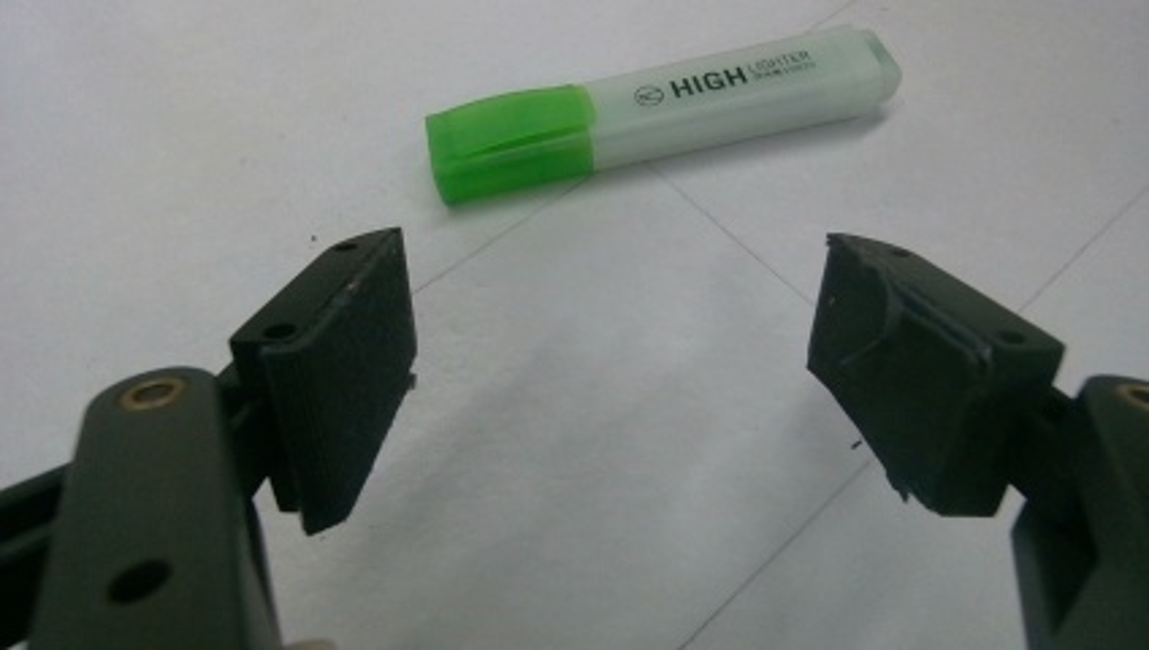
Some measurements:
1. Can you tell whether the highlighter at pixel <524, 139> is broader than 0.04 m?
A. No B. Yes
A.
